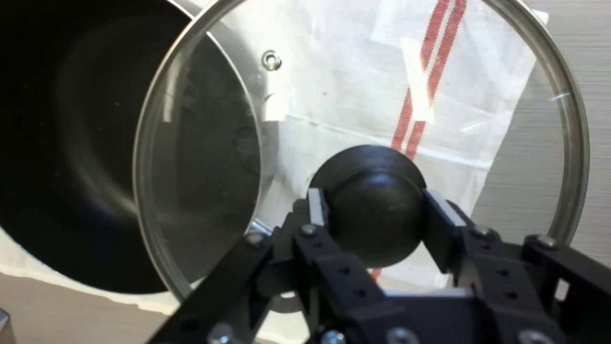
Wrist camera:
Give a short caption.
A robot gripper holds a glass lid by its knob beside a dark pot.
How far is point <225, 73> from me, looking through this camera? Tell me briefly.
Depth: 19.8 centimetres.
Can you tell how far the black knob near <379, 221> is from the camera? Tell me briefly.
It's roughly 15.4 centimetres from the lens.
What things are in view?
A glass lid with a black knob, a dark pot, a white cloth with red stripes, and a black gripper are in view.
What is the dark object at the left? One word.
Pot
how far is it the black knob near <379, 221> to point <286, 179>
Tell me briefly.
Roughly 22.0 centimetres in a straight line.
